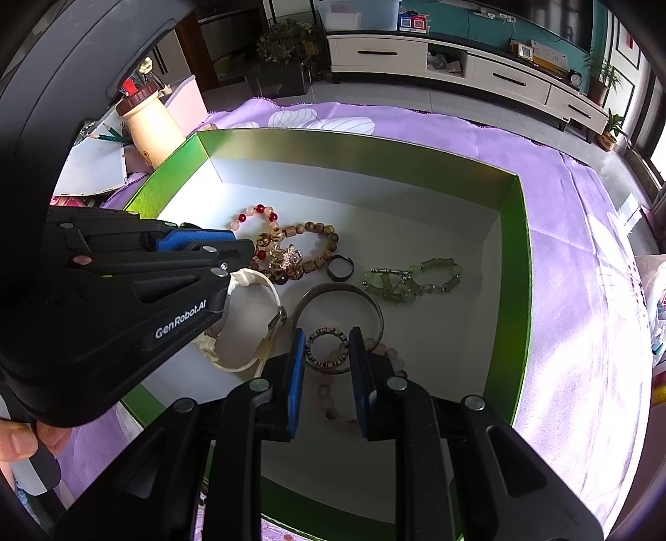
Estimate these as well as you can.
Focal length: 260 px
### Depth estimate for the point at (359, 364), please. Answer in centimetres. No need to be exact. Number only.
9

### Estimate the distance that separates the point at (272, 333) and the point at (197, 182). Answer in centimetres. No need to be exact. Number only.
18

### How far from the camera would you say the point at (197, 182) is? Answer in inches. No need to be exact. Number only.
9

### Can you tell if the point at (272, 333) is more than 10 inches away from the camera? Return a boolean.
false

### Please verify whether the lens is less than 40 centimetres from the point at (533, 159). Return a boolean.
true

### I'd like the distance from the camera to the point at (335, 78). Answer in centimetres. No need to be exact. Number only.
136

